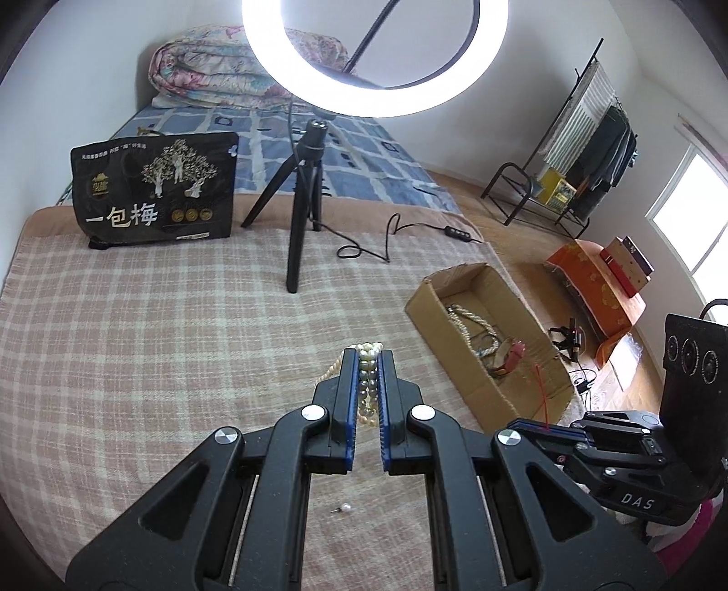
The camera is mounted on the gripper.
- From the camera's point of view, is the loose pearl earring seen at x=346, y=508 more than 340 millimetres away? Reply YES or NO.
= NO
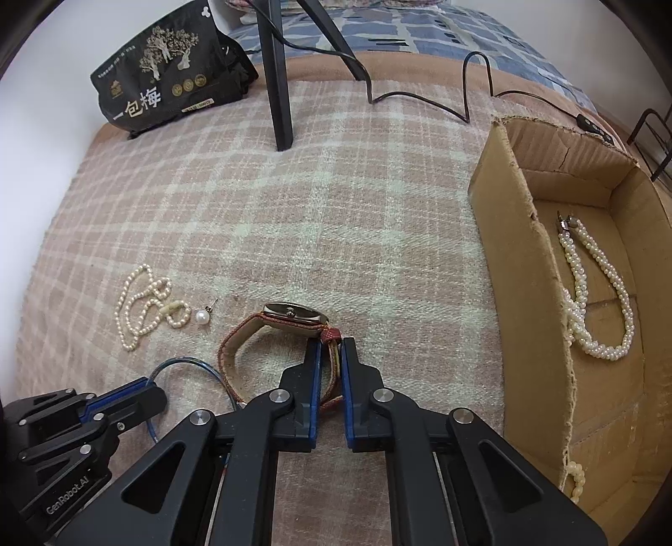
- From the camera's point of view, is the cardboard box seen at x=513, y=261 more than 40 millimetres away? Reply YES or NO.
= YES
